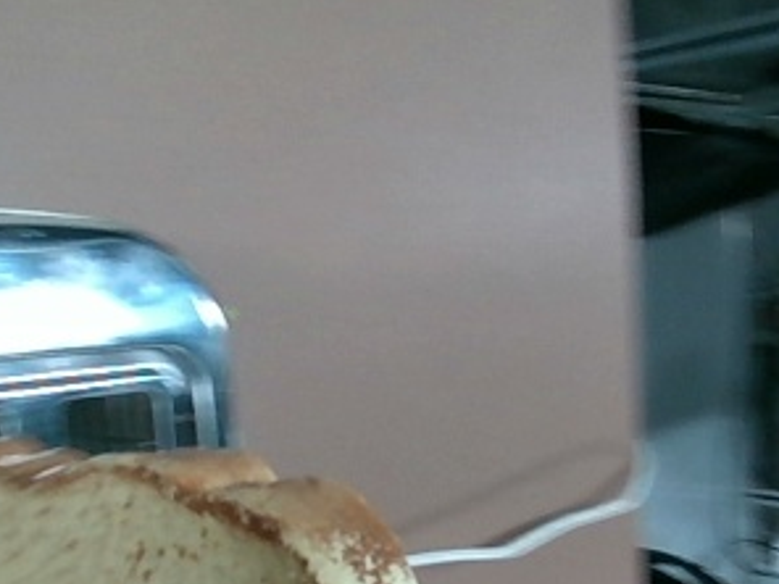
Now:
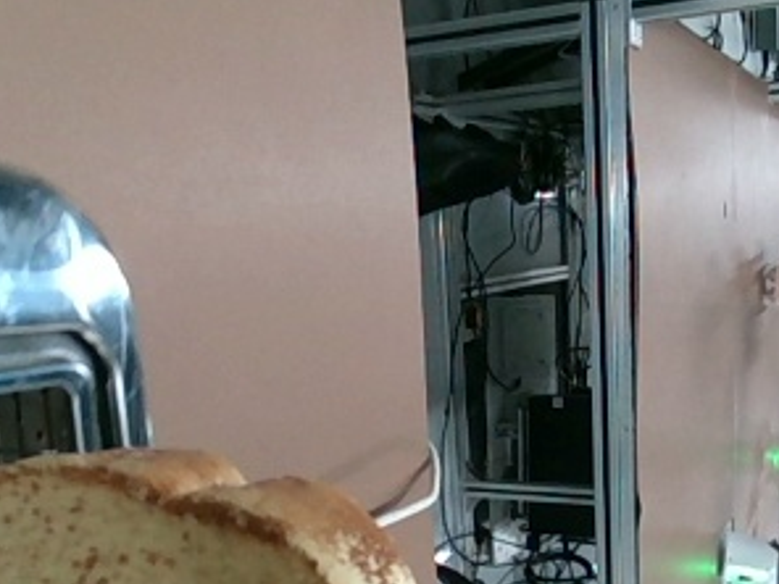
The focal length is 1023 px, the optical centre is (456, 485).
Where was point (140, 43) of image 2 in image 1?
[341, 89]
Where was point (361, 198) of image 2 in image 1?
[567, 213]
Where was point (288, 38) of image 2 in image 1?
[491, 69]
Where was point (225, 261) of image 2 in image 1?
[417, 276]
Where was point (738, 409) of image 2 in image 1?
out of view
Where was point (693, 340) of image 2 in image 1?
out of view
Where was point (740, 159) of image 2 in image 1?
out of view
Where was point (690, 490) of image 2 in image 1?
out of view
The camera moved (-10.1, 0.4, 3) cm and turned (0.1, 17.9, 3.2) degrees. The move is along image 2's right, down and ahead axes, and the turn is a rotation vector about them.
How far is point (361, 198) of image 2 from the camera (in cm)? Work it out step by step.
Match in image 1: (567, 213)
Lens distortion: small
With the camera's turn undone = (567, 213) rotated by (-0.1, -17.9, -3.2) degrees = (228, 213)
Parallax in x = 228 - 361 = -133 px
Pixels from centre = 228 - 456 = -228 px
Depth = (focal length * move right - pixels from centre * move ahead) / parallax = (1023 * (-10.1) - (-228) * 3) / (-133) = (-10332.3 - (-684)) / (-133) = -9648.3 / (-133) = 72.5 cm
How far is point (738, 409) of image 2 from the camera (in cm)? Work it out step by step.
Match in image 1: out of view, so can't triangulate
Estimated depth: about 214.8 cm
